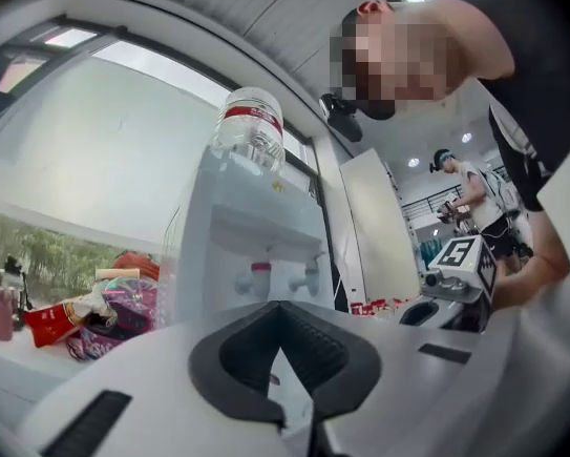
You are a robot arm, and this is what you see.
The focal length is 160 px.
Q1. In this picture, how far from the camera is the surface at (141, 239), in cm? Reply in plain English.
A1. The distance from the camera to the surface at (141, 239) is 54.0 cm.

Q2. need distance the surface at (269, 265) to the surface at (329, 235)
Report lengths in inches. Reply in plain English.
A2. The Euclidean distance from the surface at (269, 265) to the surface at (329, 235) measures 54.8 in.

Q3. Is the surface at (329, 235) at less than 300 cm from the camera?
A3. yes

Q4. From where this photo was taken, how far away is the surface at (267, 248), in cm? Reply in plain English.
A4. Along the camera's viewing axis, the surface at (267, 248) is 25.6 cm out.

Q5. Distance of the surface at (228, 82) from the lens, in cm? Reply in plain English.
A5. The camera sees the surface at (228, 82) at a depth of 122.4 cm.

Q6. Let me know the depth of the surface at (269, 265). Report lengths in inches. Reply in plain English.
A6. The surface at (269, 265) is at a depth of 7.5 in.

